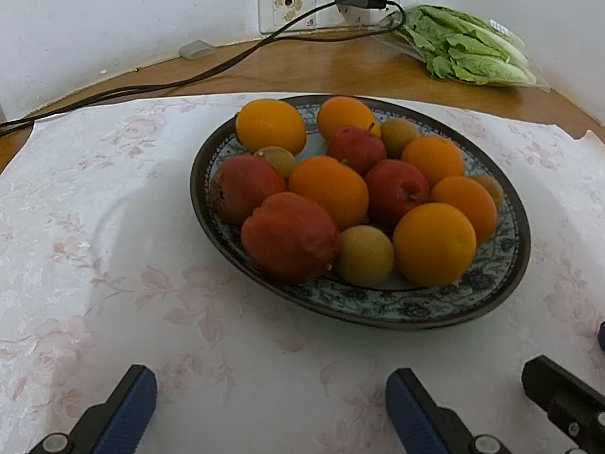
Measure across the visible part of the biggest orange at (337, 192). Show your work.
Real size ≈ 3.4 cm
Endpoints: (300, 162), (365, 215)
Size in pixels = √((365 − 300)² + (215 − 162)²) = 84 px
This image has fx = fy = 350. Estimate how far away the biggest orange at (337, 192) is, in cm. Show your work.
Distance from the camera = focal length × real size / size in pixels = 350 × 3.4 / 84 = 14.2 cm
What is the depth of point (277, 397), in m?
0.117
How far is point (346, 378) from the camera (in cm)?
12.1
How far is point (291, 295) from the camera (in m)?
0.121
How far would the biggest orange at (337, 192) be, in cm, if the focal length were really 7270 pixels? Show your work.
Distance from the camera = focal length × real size / size in pixels = 7270 × 3.4 / 84 = 294.3 cm
